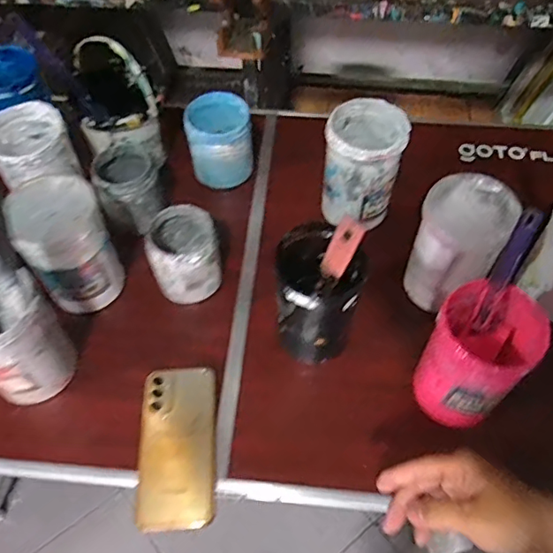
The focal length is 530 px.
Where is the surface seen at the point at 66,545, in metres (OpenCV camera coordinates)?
(-0.470, 0.603, 1.186)

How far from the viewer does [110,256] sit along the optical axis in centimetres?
62.5

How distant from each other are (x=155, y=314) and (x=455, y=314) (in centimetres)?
35.9

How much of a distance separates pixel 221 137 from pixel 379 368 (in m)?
0.363

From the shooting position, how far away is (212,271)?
2.095 ft

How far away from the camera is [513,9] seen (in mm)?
880

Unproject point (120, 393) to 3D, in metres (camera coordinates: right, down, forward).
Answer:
(-0.180, 0.135, 0.610)

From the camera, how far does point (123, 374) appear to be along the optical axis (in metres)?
0.623

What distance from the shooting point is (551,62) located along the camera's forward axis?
130.0cm

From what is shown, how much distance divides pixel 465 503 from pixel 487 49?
160.6 cm

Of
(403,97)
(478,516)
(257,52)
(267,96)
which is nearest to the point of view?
(478,516)

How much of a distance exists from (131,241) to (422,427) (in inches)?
16.71

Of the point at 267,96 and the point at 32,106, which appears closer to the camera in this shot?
the point at 32,106

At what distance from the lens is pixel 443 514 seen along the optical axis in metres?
0.376

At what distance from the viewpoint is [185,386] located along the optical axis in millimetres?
592

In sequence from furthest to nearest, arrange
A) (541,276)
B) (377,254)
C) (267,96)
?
(267,96)
(377,254)
(541,276)

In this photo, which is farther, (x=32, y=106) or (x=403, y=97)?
(x=403, y=97)

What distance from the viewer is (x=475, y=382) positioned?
481 mm

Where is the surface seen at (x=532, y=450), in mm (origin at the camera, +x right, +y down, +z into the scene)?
(335, 227, 692)

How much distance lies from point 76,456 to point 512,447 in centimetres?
55.1

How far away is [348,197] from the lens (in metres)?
0.668

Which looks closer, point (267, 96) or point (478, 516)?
point (478, 516)

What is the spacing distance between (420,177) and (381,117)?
0.627 feet
